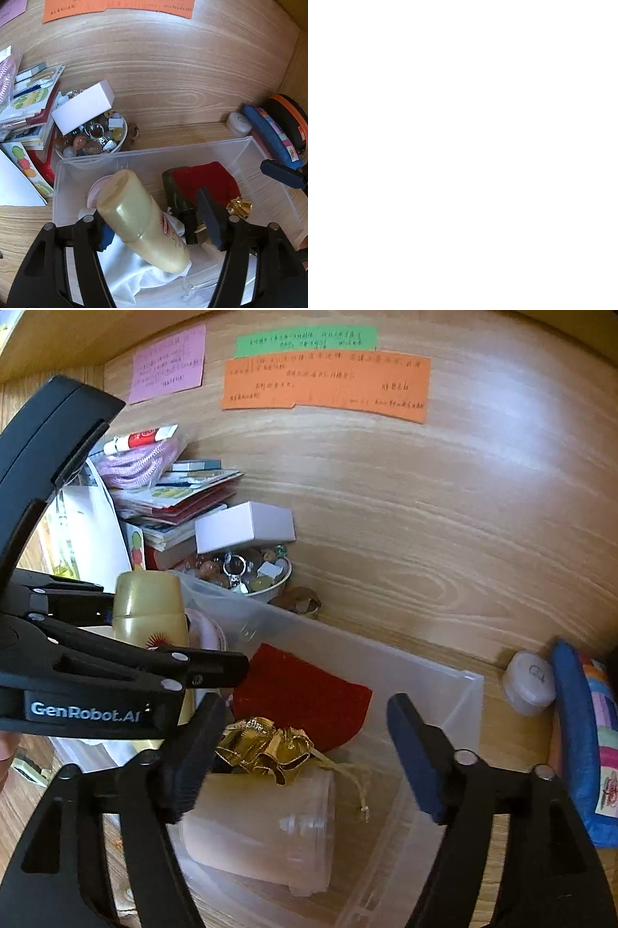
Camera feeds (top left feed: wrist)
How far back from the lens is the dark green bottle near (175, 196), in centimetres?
~14.8 centimetres
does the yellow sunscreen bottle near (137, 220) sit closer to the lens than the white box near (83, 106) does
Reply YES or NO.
YES
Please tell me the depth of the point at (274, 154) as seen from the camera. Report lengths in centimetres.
~22.8 centimetres
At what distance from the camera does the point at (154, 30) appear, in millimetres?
~146 millimetres
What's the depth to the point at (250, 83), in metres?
~0.250 metres
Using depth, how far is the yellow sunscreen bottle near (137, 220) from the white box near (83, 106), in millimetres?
~131 millimetres
